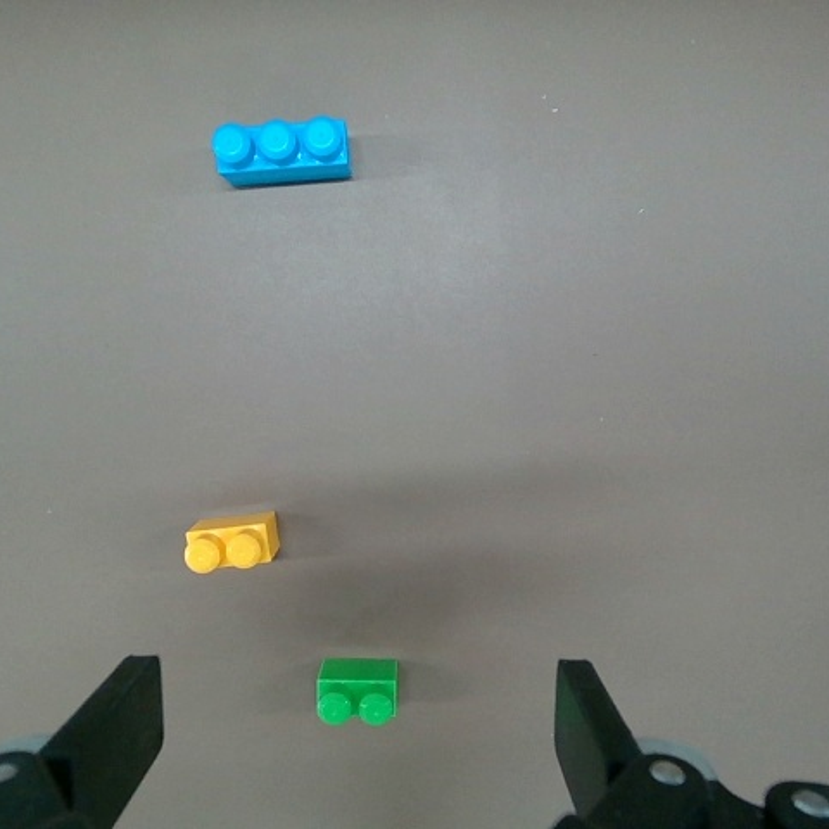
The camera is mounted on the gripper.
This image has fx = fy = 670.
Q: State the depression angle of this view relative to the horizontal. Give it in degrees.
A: 84
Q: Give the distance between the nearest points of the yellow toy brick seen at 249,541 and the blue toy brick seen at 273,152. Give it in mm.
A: 252
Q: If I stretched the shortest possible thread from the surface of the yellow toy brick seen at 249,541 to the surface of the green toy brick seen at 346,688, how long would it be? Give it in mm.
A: 102
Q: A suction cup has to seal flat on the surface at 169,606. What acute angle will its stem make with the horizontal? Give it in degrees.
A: 90
